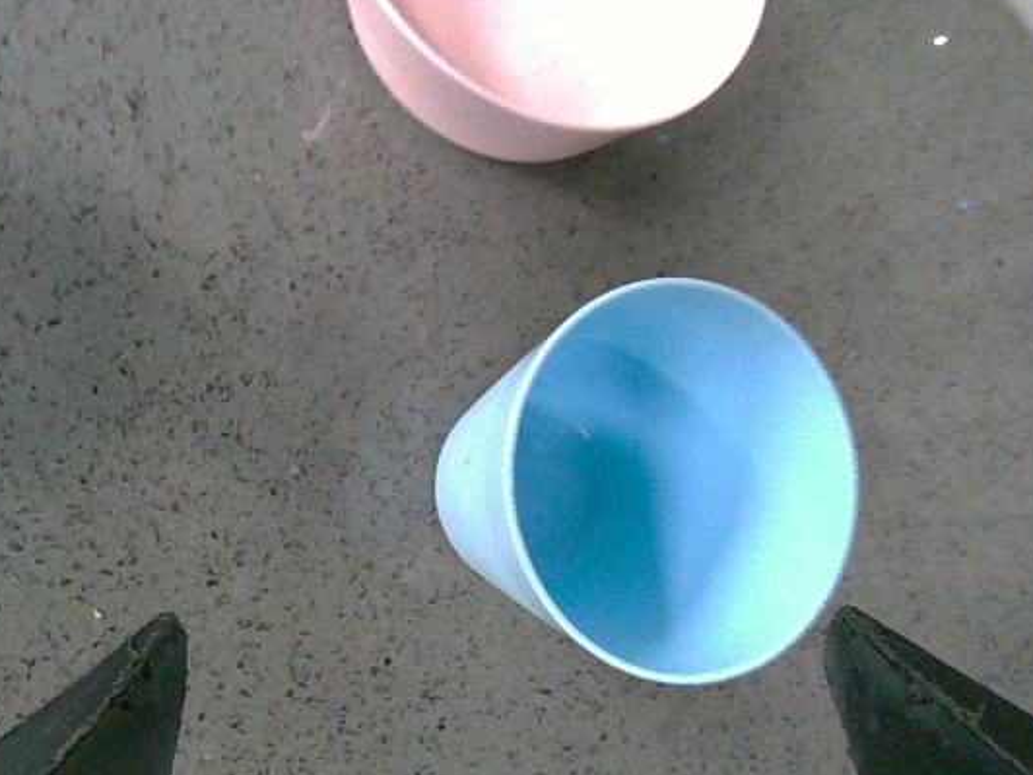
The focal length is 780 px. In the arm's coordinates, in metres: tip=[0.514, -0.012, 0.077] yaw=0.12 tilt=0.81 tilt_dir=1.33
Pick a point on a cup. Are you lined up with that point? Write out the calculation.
Cup: at (591, 472)
Spot straight below the gripper: (316, 626)
Error right in the picture ≈ 0.074 m
Error up in the picture ≈ 0.044 m
Picture right, in the arm's axes = (cos(yaw), sin(yaw)) = (cos(0.12), sin(0.12)) = (0.993, 0.120)
Picture up, in the arm's axes = (-sin(yaw), cos(yaw)) = (-0.120, 0.993)
Move = error right × picture right + error up × picture up = 0.074 × (0.993, 0.120) + 0.044 × (-0.120, 0.993) = (0.068, 0.053) m
New position = tip + move = (0.514, -0.012) + (0.068, 0.053) = (0.582, 0.041) m
Length of the move = √(0.068² + 0.053²) = 0.086 m
Lined up (within 0.02 m)? 0.086 ≥ 0.02, so no
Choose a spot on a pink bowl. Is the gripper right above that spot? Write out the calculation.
Pink bowl: at (523, 70)
Spot straight below the gripper: (316, 626)
Error right in the picture ≈ 0.048 m
Error up in the picture ≈ 0.163 m
Picture right, in the arm's axes = (cos(yaw), sin(yaw)) = (cos(0.12), sin(0.12)) = (0.993, 0.120)
Picture up, in the arm's axes = (-sin(yaw), cos(yaw)) = (-0.120, 0.993)
Move = error right × picture right + error up × picture up = 0.048 × (0.993, 0.120) + 0.163 × (-0.120, 0.993) = (0.028, 0.168) m
New position = tip + move = (0.514, -0.012) + (0.028, 0.168) = (0.542, 0.156) m
Length of the move = √(0.028² + 0.168²) = 0.170 m
Lined up (within 0.02 m)? 0.170 ≥ 0.02, so no
